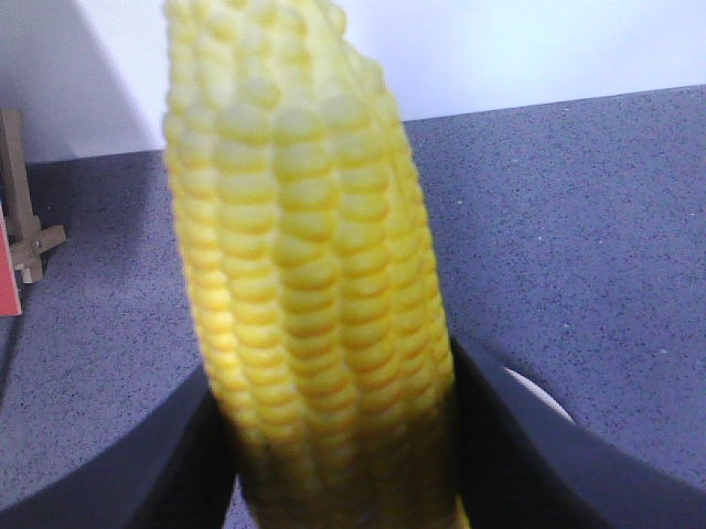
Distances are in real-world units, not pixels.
Q1. Let me check the distance from point (147, 182) to point (584, 349).
A1. 45.5 centimeters

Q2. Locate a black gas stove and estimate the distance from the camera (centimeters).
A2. This image doesn't seem to have a black gas stove in it.

Q3. depth check: the small wooden stand beyond point (360, 89)? (Y/N)
A3. Y

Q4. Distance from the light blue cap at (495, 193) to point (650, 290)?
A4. I can't tell, because I don't see any light blue cap.

